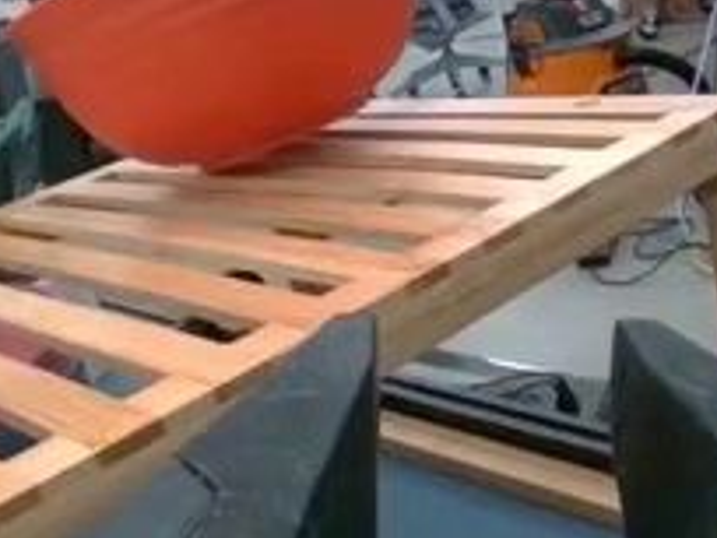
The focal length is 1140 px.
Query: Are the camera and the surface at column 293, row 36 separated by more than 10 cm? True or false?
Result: true
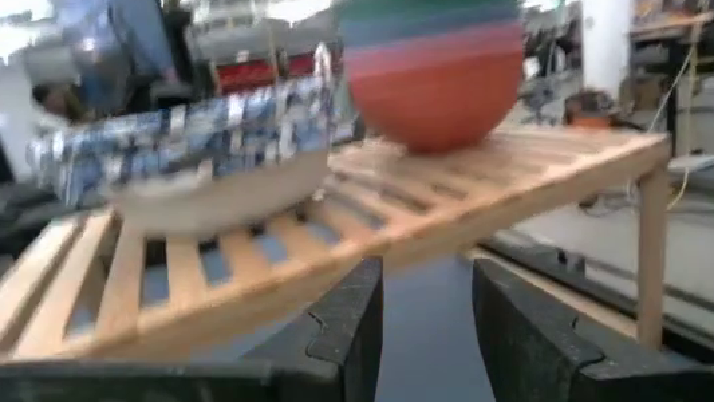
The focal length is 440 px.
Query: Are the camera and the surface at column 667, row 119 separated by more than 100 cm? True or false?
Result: true
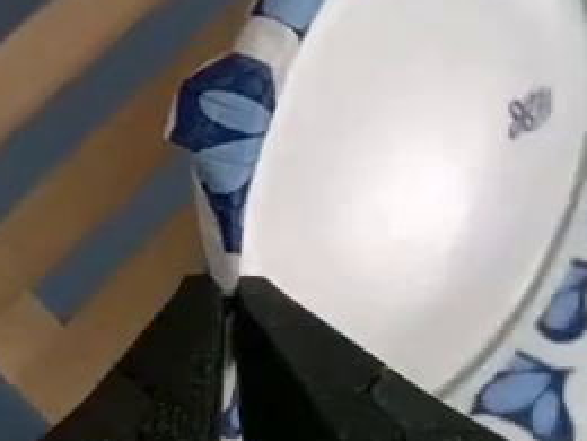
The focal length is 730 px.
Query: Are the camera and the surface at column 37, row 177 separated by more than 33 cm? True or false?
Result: false
